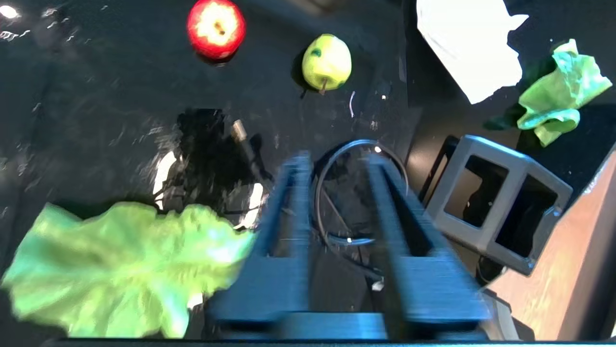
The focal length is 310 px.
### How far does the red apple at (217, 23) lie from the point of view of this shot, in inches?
7

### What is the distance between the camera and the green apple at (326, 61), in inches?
8

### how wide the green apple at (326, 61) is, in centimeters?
4

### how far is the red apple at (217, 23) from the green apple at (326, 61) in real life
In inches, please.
3

